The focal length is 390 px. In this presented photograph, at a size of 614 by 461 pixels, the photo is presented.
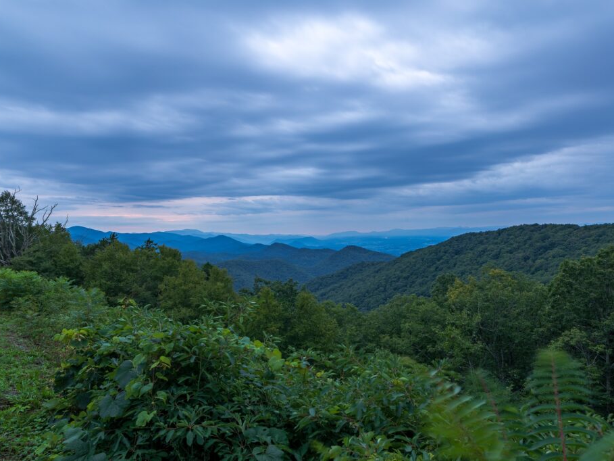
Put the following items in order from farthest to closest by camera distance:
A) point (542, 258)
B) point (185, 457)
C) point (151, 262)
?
point (542, 258)
point (151, 262)
point (185, 457)

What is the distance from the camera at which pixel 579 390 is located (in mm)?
842

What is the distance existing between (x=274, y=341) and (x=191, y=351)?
1148 millimetres

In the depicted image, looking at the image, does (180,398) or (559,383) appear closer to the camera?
(559,383)

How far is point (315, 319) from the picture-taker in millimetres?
27020

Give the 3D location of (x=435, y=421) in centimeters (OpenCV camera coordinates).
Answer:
(34, 50, 102)

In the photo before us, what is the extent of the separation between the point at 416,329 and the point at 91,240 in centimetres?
3104

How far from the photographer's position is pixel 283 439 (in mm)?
2287

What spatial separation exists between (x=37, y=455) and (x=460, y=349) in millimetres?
26708

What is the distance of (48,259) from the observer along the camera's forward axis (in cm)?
1925

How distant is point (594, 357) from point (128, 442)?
2753cm

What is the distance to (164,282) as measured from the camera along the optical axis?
86.0 ft

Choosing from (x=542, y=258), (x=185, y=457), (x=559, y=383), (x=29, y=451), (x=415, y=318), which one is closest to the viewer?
(x=559, y=383)

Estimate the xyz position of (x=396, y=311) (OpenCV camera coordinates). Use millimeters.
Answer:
(8336, 7641, 36473)

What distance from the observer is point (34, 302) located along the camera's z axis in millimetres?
8734

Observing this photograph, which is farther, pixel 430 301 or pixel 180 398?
pixel 430 301

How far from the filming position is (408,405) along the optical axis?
94.8 inches

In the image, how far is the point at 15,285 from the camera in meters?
9.95

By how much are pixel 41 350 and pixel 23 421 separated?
290 cm

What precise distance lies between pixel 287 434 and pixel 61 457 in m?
1.30

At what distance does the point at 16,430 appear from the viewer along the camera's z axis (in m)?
3.57

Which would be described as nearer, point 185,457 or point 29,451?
point 185,457

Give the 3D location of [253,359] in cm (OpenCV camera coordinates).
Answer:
(-37, 89, 272)
